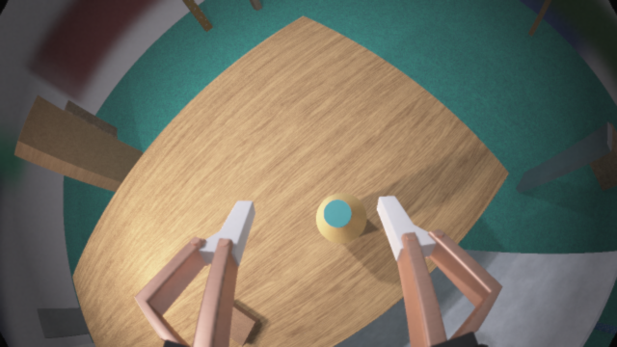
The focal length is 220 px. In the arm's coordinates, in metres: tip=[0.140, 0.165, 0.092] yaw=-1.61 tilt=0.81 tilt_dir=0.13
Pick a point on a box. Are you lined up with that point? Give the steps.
Box: at (242, 325)
Going straight down, the gripper lands at: (335, 219)
Error right in the picture ≈ -0.228 m
Error up in the picture ≈ -0.224 m
Picture right, in the arm's axes = (cos(yaw), sin(yaw)) = (cos(-1.61), sin(-1.61)) = (-0.039, -0.999)
Picture up, in the arm's axes = (-sin(yaw), cos(yaw)) = (0.999, -0.039)
Move = error right × picture right + error up × picture up = -0.228 × (-0.039, -0.999) + (-0.224) × (0.999, -0.039) = (-0.215, 0.237) m
New position = tip + move = (0.140, 0.165) + (-0.215, 0.237) = (-0.075, 0.402) m
Length of the move = √((-0.215)² + 0.237²) = 0.320 m
Lined up (within 0.02 m)? 0.320 ≥ 0.02, so no
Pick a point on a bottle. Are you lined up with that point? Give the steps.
Bottle: at (340, 218)
Going straight down, the gripper lands at: (335, 219)
Error right in the picture ≈ 0.006 m
Error up in the picture ≈ 0.001 m
Picture right, in the arm's axes = (cos(yaw), sin(yaw)) = (cos(-1.61), sin(-1.61)) = (-0.039, -0.999)
Picture up, in the arm's axes = (-sin(yaw), cos(yaw)) = (0.999, -0.039)
Move = error right × picture right + error up × picture up = 0.006 × (-0.039, -0.999) + 0.001 × (0.999, -0.039) = (0.001, -0.006) m
New position = tip + move = (0.140, 0.165) + (0.001, -0.006) = (0.141, 0.159) m
Length of the move = √(0.001² + (-0.006)²) = 0.006 m
Lined up (within 0.02 m)? 0.006 < 0.02, so yes
